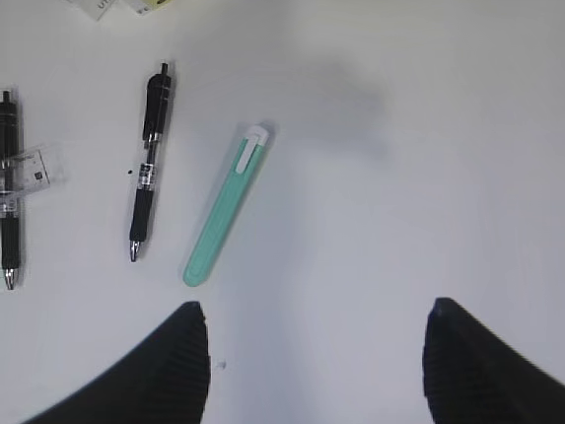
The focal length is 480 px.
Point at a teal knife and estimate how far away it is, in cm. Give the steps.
Location: (228, 220)
Endpoints: (191, 286), (262, 126)
Span in the image = √((262 - 191)² + (286 - 126)²) = 175 px
True span ≈ 12.8 cm
Distance = focal length · true span / span in the image = 480 · 12.8 / 175 = 35.1 cm
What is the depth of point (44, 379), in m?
0.371
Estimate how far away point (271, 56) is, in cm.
35.8
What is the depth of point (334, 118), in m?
0.356
